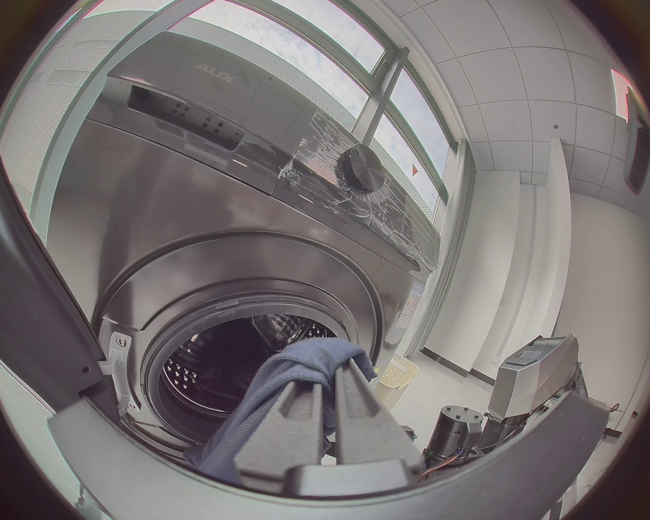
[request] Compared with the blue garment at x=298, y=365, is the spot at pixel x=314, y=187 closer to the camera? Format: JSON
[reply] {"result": false}
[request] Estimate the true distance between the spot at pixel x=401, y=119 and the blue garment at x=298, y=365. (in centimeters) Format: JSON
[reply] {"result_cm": 181.9}
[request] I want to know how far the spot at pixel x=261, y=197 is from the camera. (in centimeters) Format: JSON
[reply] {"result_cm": 14.9}
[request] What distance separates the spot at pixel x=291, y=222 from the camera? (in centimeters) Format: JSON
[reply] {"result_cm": 17.1}
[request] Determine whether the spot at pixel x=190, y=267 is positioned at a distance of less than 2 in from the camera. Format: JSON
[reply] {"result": false}
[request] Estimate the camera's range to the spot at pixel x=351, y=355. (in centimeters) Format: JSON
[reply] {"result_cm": 7.5}
